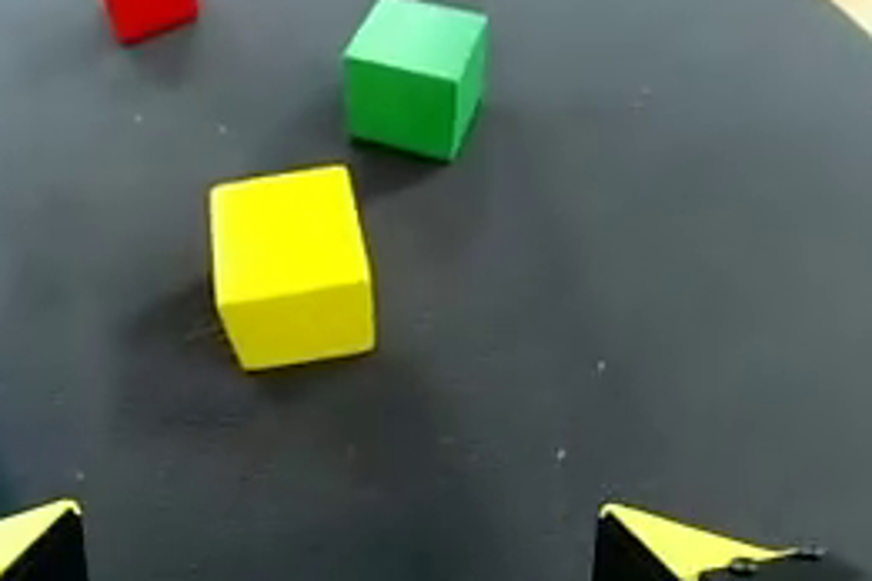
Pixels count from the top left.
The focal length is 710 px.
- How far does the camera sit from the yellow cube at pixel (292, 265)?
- 13.8 cm
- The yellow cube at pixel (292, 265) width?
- 3.0 cm
